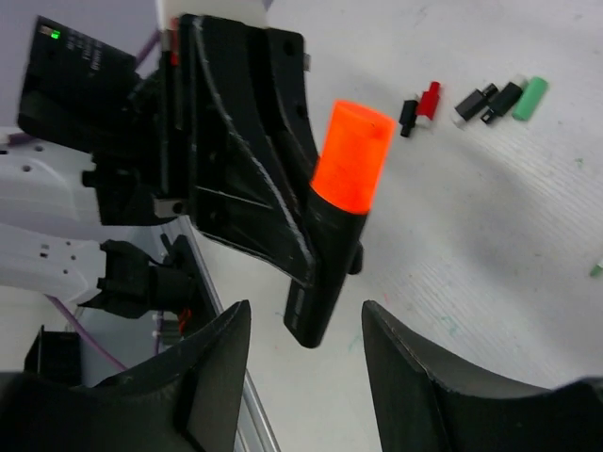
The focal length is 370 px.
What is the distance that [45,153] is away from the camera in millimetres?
260

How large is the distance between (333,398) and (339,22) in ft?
1.417

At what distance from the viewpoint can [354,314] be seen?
35.3cm

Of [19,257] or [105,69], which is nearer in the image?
[105,69]

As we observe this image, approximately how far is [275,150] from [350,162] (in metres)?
0.061

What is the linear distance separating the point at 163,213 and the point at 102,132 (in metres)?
0.082

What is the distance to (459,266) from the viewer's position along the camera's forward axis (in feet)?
0.963

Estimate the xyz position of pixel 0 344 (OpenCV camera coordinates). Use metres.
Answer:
(-0.746, 0.271, 0.885)

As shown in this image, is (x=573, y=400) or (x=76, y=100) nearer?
(x=573, y=400)

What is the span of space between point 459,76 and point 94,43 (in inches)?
11.17

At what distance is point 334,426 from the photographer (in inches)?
13.49

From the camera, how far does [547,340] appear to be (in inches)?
9.56

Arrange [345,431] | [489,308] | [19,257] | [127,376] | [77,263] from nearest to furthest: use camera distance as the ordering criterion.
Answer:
[127,376] < [489,308] < [345,431] < [19,257] < [77,263]

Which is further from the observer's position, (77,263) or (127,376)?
(77,263)

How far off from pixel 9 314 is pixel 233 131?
3.609 feet

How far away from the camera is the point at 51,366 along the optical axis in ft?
2.448

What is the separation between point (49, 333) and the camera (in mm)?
805

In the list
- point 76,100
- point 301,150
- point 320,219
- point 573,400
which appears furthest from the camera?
point 76,100

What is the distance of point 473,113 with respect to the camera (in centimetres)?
30.5

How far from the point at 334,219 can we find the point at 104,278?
1.278 ft

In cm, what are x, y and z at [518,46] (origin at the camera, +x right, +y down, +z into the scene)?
(16.9, -15.0, 29.5)

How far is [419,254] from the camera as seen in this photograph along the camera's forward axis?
0.319 m

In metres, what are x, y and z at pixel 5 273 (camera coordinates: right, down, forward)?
(-0.303, 0.042, 0.365)
